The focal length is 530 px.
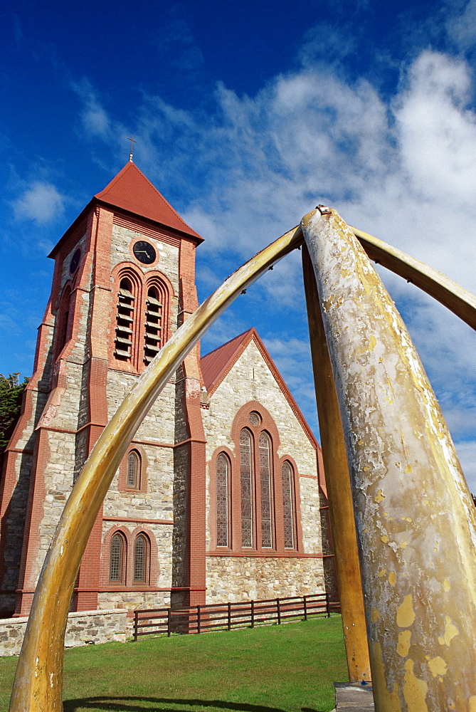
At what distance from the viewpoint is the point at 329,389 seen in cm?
636

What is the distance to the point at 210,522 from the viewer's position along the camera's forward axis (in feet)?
76.2

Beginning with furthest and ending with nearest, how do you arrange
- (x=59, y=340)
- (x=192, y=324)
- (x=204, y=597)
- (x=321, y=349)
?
(x=59, y=340) → (x=204, y=597) → (x=321, y=349) → (x=192, y=324)

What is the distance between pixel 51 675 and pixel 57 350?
2323cm

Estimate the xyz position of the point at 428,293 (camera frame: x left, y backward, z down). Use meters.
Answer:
(-1.99, -5.59, -0.65)

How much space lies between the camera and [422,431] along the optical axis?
2.76 metres

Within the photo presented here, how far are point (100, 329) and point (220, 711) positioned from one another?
62.3 feet

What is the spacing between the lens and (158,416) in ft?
79.3

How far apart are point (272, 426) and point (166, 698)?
64.0ft

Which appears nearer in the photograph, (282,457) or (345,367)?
(345,367)

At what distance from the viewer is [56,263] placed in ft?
98.7

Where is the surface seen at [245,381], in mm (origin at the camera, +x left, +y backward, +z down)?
(-366, -27516, 1337)

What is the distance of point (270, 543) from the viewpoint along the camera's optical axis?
25.1 m

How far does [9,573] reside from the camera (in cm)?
2173

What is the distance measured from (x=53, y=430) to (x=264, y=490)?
33.9 ft

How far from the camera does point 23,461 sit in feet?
75.6

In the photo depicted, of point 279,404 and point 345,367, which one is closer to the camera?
point 345,367

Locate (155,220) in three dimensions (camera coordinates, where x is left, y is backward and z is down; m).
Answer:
(4.36, -28.20, -7.15)

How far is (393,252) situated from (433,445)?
336 cm

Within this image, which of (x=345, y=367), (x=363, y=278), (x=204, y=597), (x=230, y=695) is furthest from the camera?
(x=204, y=597)

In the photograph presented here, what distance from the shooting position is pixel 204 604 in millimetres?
20578

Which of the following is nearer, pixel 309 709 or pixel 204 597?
pixel 309 709

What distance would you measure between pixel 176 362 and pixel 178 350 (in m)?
0.13
